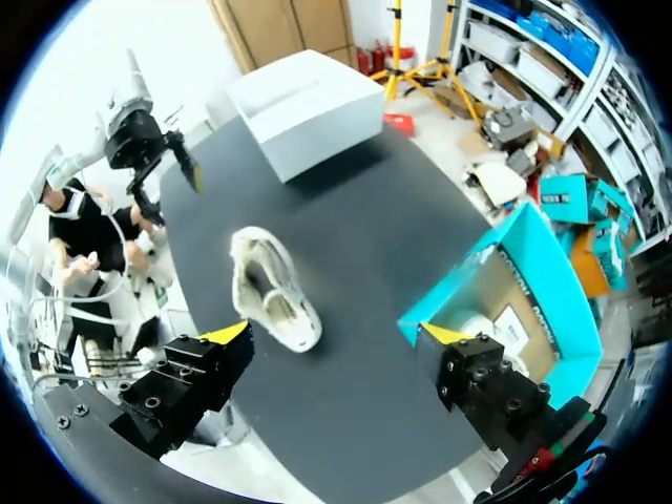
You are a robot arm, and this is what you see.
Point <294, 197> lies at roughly 48 centimeters from the camera.
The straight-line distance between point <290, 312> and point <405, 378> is 25 centimeters.
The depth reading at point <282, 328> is 37 centimeters.
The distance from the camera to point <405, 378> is 35 centimeters.
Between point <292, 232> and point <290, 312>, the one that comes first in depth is point <290, 312>.
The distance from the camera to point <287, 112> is 58 centimeters.
